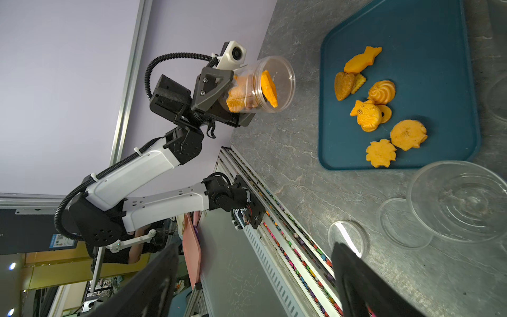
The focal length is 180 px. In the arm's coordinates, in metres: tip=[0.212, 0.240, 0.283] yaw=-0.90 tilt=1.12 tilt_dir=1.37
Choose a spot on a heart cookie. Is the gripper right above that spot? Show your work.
Heart cookie: at (343, 85)
Going straight down, the gripper lands at: (411, 230)
Gap right in the picture ≈ -0.049 m
Gap up in the picture ≈ 0.244 m
Picture right, in the arm's axes = (cos(yaw), sin(yaw)) = (cos(-0.90), sin(-0.90)) = (0.622, -0.783)
Picture up, in the arm's axes = (-sin(yaw), cos(yaw)) = (0.783, 0.622)
Move = gap right × picture right + gap up × picture up = -0.049 × (0.622, -0.783) + 0.244 × (0.783, 0.622) = (0.161, 0.190) m
Target = tip + move = (0.212, 0.240) + (0.161, 0.190) = (0.373, 0.430) m
Distance to move = √(0.161² + 0.190²) = 0.249 m
Lined up (within 0.02 m)? 0.249 ≥ 0.02, so no
